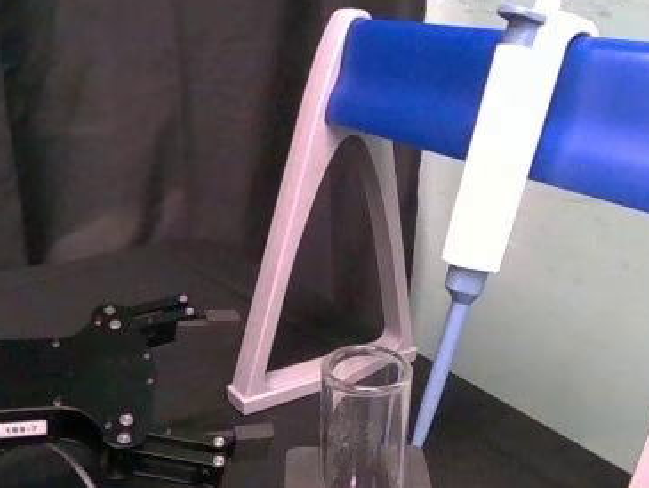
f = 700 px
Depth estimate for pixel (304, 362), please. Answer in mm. 596
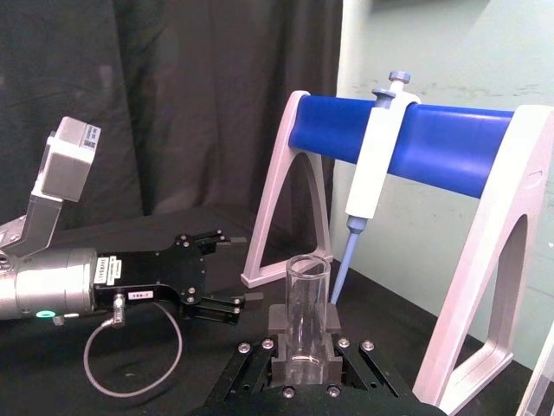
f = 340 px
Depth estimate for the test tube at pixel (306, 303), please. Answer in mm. 142
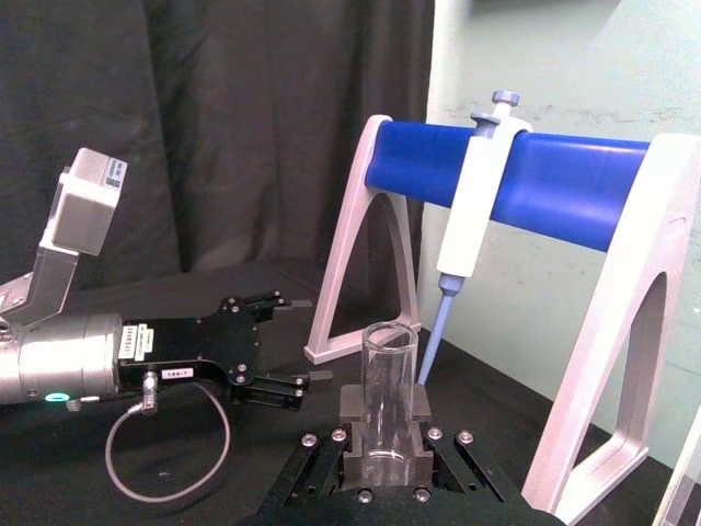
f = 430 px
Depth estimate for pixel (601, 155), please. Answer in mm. 270
